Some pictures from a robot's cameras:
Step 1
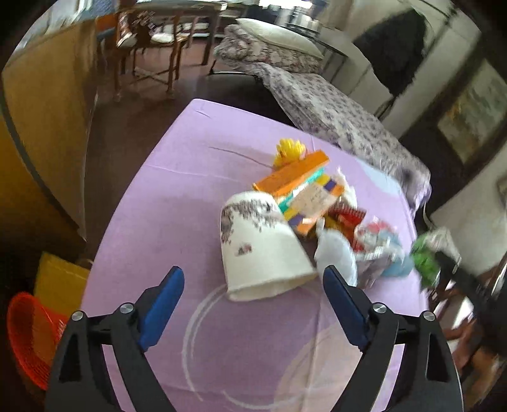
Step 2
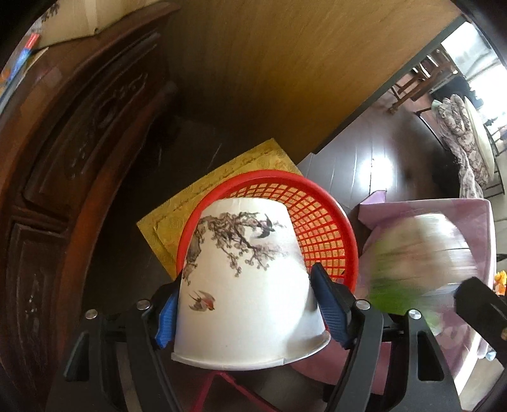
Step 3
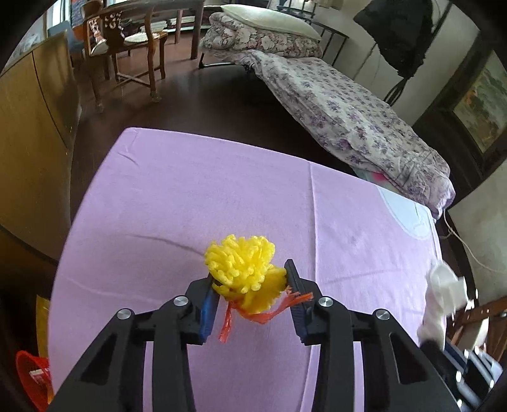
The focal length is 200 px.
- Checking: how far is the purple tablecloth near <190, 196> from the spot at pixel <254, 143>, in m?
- about 0.814m
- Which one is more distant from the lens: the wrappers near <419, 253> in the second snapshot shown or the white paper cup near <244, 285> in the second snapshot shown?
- the wrappers
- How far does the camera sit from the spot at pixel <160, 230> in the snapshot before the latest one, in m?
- about 0.332m
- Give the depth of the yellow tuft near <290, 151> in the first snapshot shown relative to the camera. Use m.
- about 0.222m
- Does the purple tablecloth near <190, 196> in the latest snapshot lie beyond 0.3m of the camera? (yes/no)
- no
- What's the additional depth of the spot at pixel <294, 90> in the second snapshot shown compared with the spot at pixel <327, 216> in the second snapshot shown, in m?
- about 0.106m
